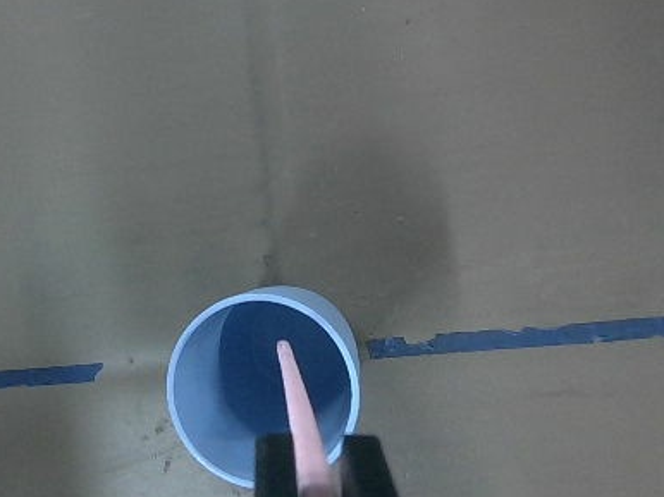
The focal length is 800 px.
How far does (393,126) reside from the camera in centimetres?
41.1

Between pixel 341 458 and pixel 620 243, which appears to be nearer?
pixel 341 458

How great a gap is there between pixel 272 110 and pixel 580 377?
0.674 ft

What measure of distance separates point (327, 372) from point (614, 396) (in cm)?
14.1

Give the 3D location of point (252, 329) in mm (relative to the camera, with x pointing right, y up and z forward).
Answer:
(-42, -42, 419)

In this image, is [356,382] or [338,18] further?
[338,18]

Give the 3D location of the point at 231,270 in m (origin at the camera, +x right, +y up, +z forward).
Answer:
(-0.054, -0.012, 0.427)

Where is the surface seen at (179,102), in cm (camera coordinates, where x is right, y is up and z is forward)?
(-8.3, 7.9, 42.3)

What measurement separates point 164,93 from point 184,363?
162 millimetres

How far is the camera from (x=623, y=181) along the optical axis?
1.312 feet

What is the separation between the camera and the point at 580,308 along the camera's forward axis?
0.407 m

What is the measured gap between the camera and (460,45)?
0.403 metres

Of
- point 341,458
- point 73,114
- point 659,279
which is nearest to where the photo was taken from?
point 341,458

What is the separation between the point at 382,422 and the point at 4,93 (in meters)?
0.277

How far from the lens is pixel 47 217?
0.438 m

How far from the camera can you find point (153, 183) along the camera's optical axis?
0.429 m

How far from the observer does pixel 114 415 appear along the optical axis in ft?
1.450

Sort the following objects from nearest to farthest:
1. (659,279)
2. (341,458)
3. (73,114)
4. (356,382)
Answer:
(341,458), (356,382), (659,279), (73,114)

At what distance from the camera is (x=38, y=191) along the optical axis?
1.434 ft

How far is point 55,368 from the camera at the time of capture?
0.444 m

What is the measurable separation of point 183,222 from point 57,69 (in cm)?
11.3

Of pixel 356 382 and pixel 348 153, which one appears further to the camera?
pixel 348 153

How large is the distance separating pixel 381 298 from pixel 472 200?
68mm
